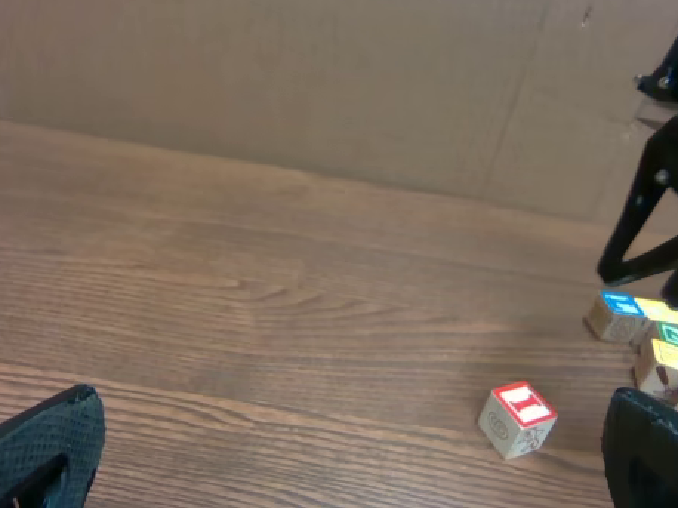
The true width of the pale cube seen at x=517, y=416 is 1.7 inches.
